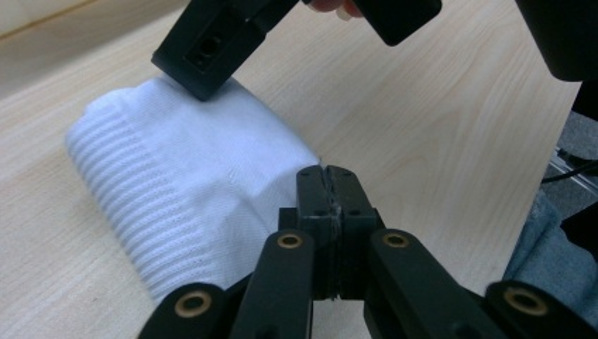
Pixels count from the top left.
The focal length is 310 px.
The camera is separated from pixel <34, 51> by 0.149 meters.
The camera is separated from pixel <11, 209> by 0.118 meters.
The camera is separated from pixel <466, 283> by 0.143 meters.
